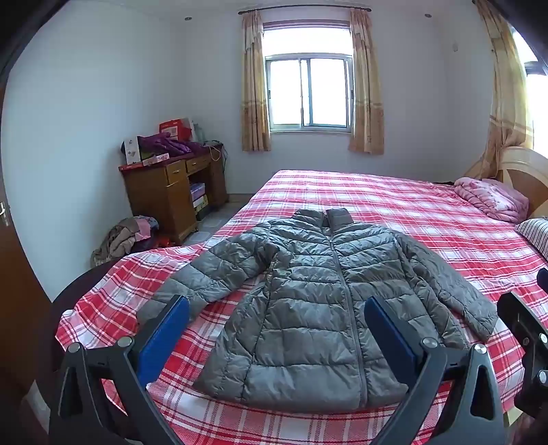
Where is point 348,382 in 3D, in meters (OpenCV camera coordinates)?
(0.103, 0.205, 0.230)

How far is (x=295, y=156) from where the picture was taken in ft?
7.338

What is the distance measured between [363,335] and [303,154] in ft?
7.190

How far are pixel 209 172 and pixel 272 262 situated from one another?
1.956 m

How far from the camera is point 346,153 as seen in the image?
6.842ft

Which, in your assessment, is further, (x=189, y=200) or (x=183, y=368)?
(x=189, y=200)

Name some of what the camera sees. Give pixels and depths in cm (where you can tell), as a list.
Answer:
- striped pillow (534, 233)
- grey quilted puffer jacket (308, 301): 37.5 cm
- red plaid bed (394, 205): 88.1 cm
- folded pink quilt (490, 200)
- wooden desk (171, 192): 153.5 cm

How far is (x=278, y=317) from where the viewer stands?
1.133ft

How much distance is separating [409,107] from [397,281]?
2251 millimetres

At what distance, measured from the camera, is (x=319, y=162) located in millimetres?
2212

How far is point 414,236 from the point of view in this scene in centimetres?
62.2

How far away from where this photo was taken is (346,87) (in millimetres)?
1782

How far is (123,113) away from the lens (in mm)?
1316

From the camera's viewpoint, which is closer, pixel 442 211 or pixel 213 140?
pixel 442 211

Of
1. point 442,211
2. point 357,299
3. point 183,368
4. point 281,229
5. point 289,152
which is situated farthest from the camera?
point 289,152

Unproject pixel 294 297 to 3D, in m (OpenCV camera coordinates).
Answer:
(0.037, 0.114, 0.377)

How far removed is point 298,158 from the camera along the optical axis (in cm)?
224.3

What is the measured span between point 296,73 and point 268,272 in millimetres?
2366
